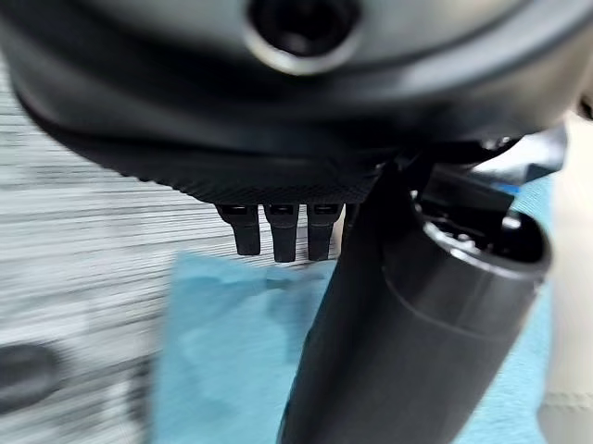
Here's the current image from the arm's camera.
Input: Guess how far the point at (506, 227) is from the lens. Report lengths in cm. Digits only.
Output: 5.8
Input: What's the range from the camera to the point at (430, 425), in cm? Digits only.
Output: 6.5
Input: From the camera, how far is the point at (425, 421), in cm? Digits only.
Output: 6.5
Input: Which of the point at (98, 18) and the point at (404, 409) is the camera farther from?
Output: point at (404, 409)
